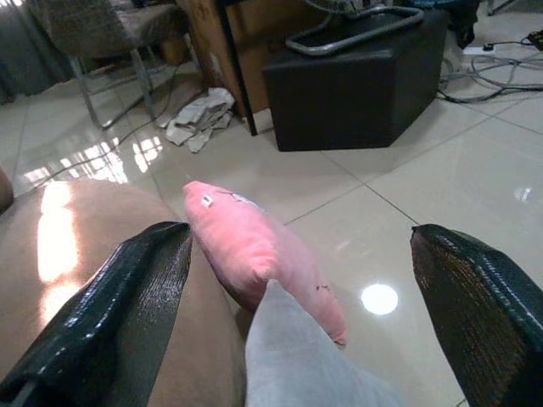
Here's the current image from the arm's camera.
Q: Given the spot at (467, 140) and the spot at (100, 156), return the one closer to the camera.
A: the spot at (467, 140)
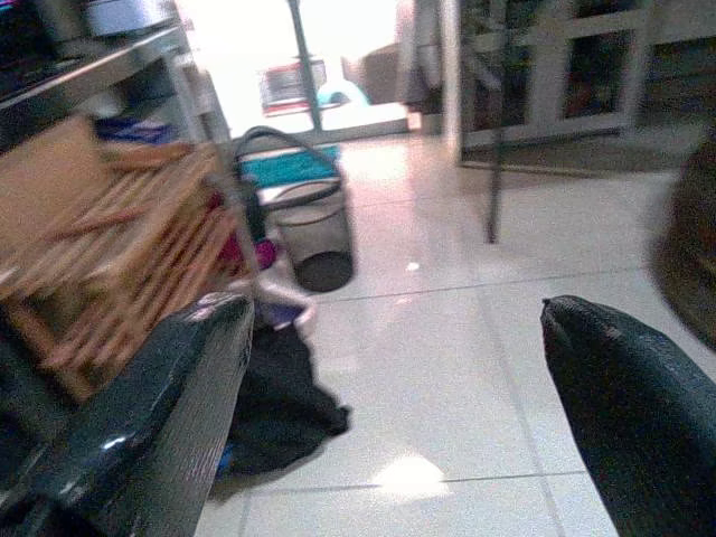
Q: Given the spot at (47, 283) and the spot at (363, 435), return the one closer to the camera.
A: the spot at (47, 283)
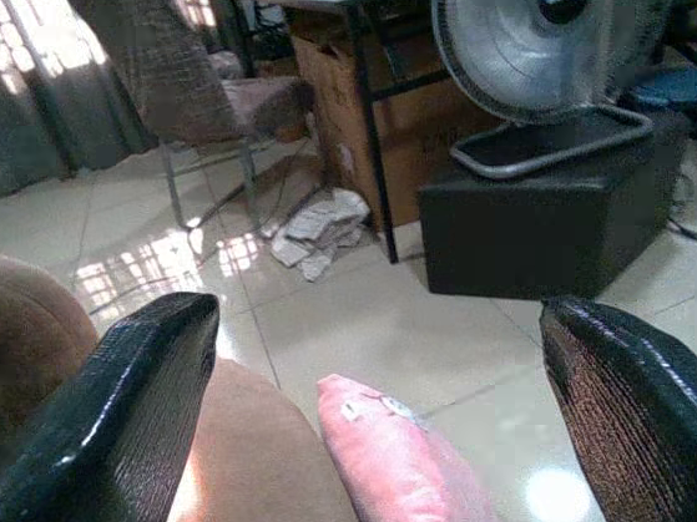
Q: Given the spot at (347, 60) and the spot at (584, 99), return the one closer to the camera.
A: the spot at (584, 99)
